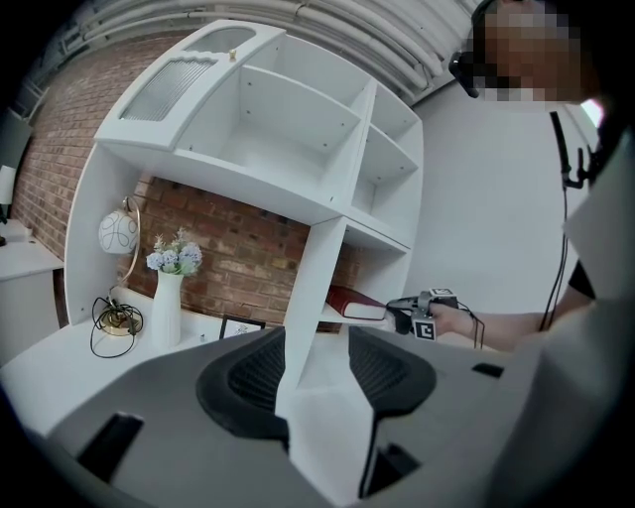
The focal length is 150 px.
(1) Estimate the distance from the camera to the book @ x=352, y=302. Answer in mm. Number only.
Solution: 386
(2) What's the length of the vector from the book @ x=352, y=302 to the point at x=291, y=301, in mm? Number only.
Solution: 241
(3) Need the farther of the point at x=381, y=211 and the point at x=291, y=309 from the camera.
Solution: point at x=381, y=211
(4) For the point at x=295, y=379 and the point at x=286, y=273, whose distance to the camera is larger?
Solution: point at x=286, y=273
